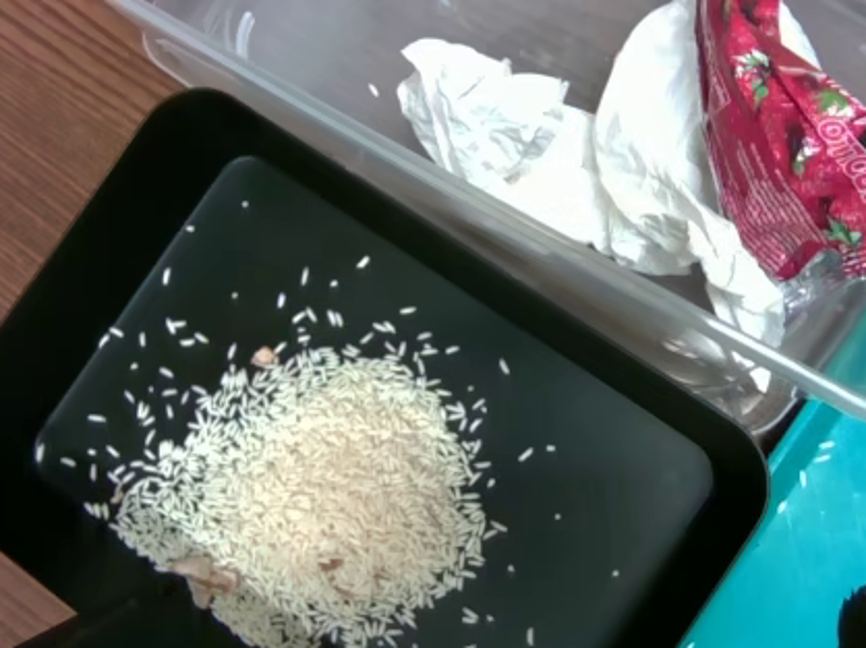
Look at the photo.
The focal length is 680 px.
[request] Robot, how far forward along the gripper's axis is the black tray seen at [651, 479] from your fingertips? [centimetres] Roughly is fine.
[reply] The black tray seen at [651, 479]: 15cm.
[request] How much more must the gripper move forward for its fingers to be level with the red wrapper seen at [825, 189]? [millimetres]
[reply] 143mm or so.
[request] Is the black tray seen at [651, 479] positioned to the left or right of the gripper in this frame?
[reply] Pretty sure it's right.
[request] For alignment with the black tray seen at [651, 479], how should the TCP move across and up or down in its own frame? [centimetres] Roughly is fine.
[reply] To line the gripper up with the black tray seen at [651, 479] in its own frame, it should move 5cm to the right and 8cm down.
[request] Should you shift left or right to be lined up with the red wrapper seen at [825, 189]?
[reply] Right, as far as I can tell.
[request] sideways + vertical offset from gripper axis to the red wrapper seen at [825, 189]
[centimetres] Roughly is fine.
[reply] It's 10cm to the right and 3cm up in the gripper's frame.
